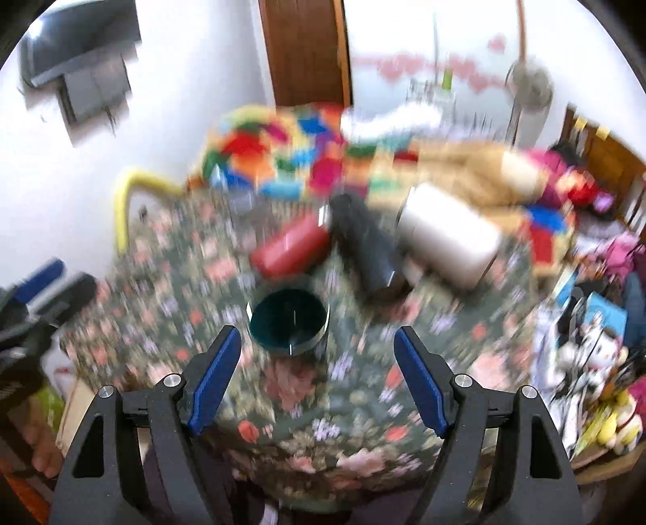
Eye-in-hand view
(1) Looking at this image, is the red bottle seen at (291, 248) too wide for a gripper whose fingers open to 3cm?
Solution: Yes.
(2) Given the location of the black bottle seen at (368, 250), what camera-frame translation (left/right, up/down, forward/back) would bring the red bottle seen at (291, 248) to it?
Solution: 9.0cm right, then 0.4cm down, then 2.6cm back.
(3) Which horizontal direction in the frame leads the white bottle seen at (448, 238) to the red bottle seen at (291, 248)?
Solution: Left.
